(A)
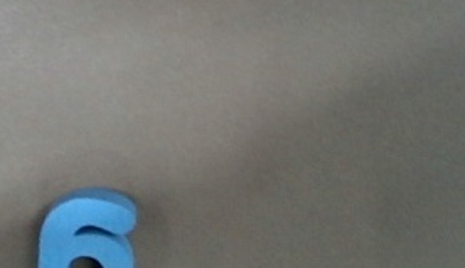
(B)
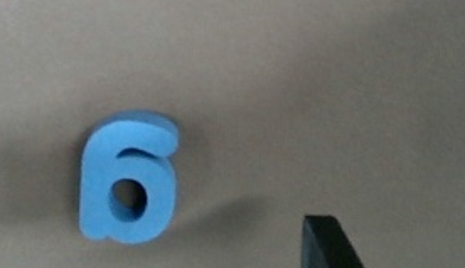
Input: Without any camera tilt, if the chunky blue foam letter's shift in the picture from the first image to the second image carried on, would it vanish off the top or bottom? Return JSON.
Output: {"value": "top"}
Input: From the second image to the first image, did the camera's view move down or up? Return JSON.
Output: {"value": "up"}
